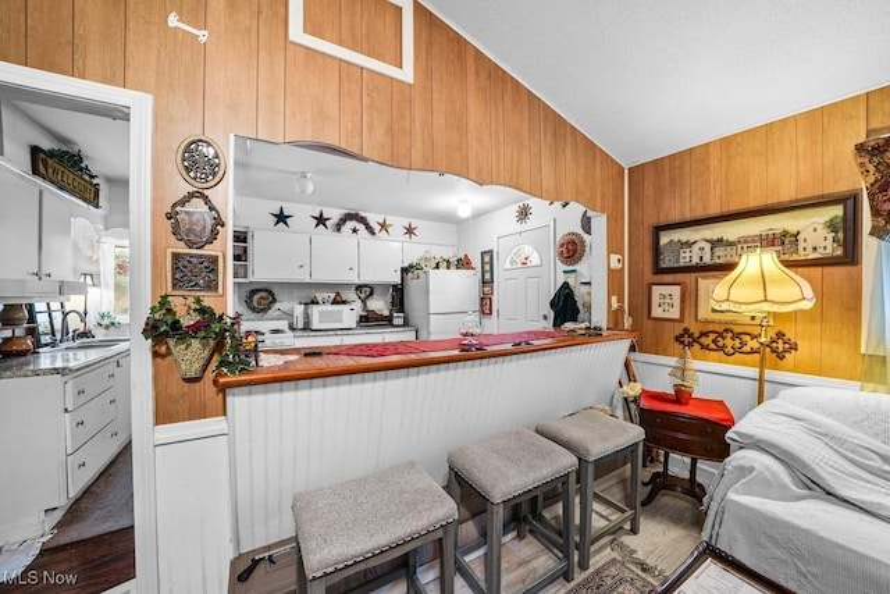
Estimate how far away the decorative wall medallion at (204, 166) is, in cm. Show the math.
Edges: (201, 136), (201, 189)
Actual size: about 21.2 cm
Size in pixels = 189 - 136 = 53 px
Focal length: about 330 px
Depth = focal length * actual size / size in pixels = 330 * 21.2 / 53 = 132.0 cm
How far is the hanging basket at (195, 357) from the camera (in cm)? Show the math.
Edges: (167, 344), (217, 344)
Actual size: about 19.3 cm
Size in pixels = 217 - 167 = 50 px
Depth = focal length * actual size / size in pixels = 330 * 19.3 / 50 = 127.4 cm
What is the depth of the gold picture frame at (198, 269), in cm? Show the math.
Edges: (167, 272), (223, 272)
Actual size: about 22.4 cm
Size in pixels = 223 - 167 = 56 px
Depth = focal length * actual size / size in pixels = 330 * 22.4 / 56 = 132.0 cm
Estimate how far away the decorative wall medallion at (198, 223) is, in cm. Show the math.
Edges: (179, 198), (212, 243)
Actual size: about 22.5 cm
Size in pixels = sqrt((212 - 179)^2 + (243 - 198)^2) = 56 px
Depth = focal length * actual size / size in pixels = 330 * 22.5 / 56 = 132.6 cm
